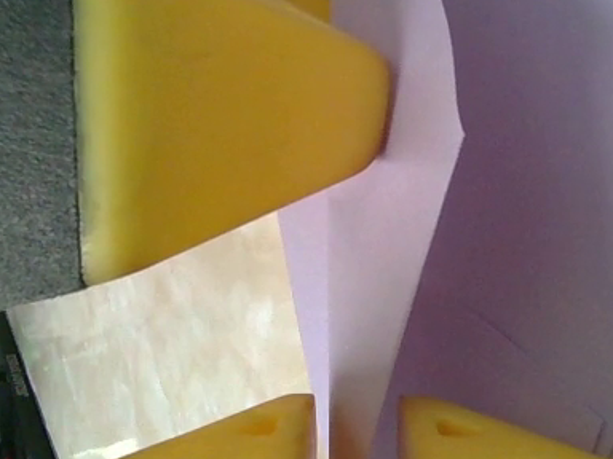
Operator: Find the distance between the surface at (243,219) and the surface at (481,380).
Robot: 51mm
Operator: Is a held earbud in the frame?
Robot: no
